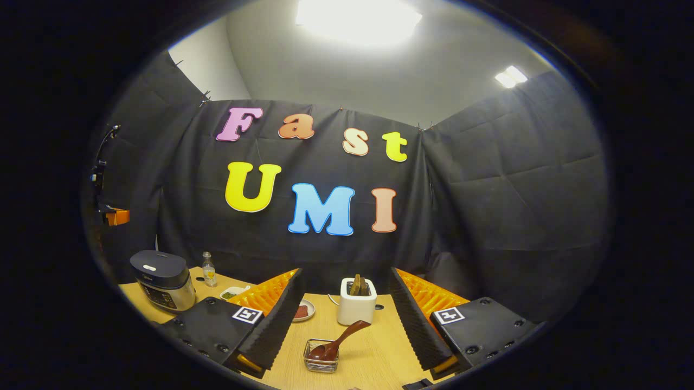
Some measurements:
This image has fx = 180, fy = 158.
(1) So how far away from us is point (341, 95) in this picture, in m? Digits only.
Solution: 2.153
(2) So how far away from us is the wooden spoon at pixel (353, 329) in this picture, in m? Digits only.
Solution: 0.264
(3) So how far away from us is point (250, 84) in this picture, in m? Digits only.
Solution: 1.859
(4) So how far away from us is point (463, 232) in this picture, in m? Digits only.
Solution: 0.775
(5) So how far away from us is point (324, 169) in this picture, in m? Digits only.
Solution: 1.042
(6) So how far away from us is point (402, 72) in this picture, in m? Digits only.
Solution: 1.555
